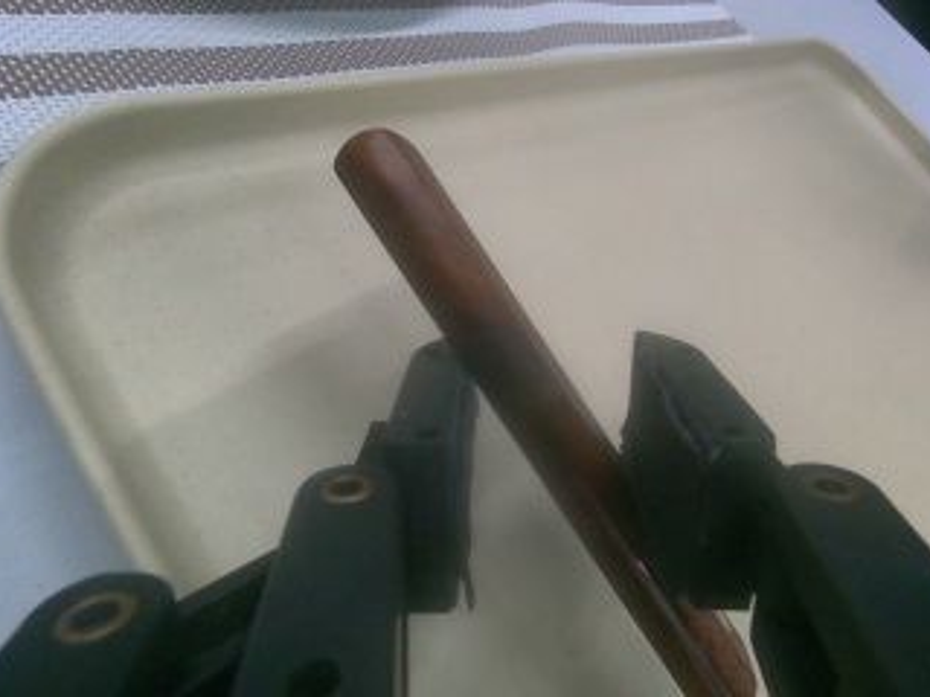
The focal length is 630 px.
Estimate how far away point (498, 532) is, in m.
0.116
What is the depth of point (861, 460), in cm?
17.8
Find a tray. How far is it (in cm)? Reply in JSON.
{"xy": [707, 196], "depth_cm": 21.0}
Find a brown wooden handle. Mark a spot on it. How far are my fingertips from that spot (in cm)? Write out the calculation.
Where the fingertips would meet: pixel (545, 390), depth ≈ 11.4 cm
Brown wooden handle: pixel (402, 201), depth ≈ 7.9 cm
Ahead = object depth - fingertip depth = 7.9 - 11.4 = -3.5 cm
Right of the fingertips ≈ -2.1 cm
Down from the fingertips ≈ -2.6 cm
Total distance = √(ahead² + right² + down²) = √((-3.5)² + (-2.1)² + (-2.6)²) = 4.8 cm
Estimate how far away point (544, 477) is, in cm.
8.9
